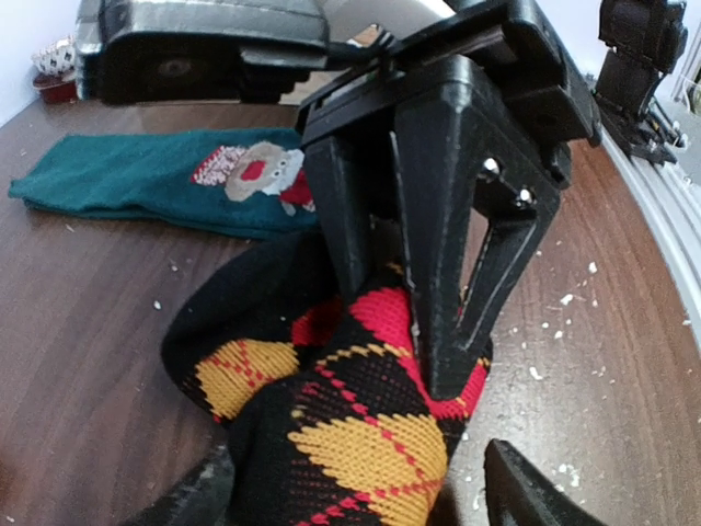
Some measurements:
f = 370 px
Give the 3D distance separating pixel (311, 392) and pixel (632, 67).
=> Around 40.2 cm, point to point.
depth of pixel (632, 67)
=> Roughly 25.5 cm from the viewpoint.
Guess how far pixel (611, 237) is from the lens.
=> Roughly 18.7 cm.
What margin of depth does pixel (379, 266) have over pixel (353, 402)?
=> 3.5 cm, approximately.
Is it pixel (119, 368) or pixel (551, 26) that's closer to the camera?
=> Pixel (551, 26), I think.
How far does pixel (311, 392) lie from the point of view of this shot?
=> The camera is 8.1 cm from pixel (311, 392).
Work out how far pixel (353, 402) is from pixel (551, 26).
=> ~10.7 cm
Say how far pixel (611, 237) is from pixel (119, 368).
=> 26.5 cm or so.
